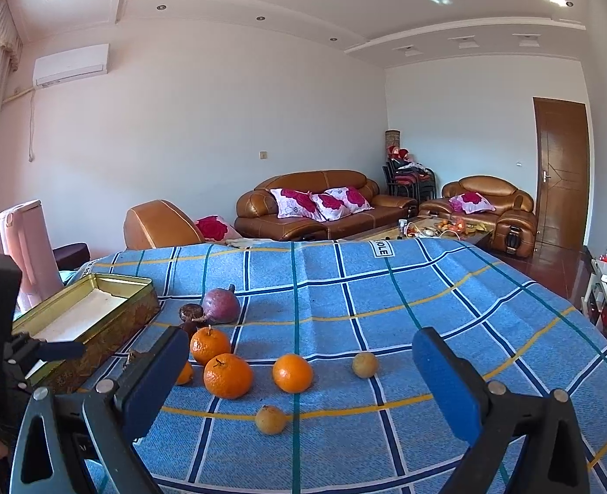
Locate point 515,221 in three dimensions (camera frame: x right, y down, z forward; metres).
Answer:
(2.347, -0.294, 2.277)

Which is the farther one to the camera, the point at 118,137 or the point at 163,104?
the point at 163,104

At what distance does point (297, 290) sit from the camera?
0.410 m

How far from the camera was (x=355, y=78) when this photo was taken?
3558mm

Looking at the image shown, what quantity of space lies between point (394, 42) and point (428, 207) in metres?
2.463

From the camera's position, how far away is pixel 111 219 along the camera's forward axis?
2.034 m

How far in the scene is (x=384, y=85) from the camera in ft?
13.101

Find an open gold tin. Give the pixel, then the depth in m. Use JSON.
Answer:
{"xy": [92, 313], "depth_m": 0.355}

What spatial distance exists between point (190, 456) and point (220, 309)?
0.202 meters

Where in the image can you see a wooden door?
(560,173)

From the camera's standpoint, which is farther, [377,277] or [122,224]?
[122,224]

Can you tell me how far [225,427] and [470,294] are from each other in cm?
33.5

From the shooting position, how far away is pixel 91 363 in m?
0.231

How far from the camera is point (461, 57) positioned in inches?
112.17

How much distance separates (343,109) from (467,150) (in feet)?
6.439

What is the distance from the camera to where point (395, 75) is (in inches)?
149.07

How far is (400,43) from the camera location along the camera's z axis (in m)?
2.858

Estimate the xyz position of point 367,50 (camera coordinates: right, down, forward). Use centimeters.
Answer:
(98.6, -301.6, 321.3)

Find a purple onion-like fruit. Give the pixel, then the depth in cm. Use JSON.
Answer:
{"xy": [221, 305], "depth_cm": 33.5}

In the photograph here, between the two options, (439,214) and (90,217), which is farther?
(439,214)

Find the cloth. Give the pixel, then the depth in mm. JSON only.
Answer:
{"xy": [385, 300], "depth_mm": 370}
